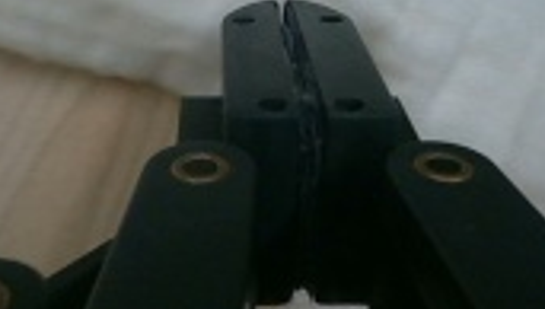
Between pixel [224, 253] and pixel [282, 1], which is further from where the shot was taken? Pixel [282, 1].
Calculate the distance from pixel [164, 65] to pixel [403, 205]. 49 mm.
Please report the distance between the lens and pixel [403, 205]. 72 mm.
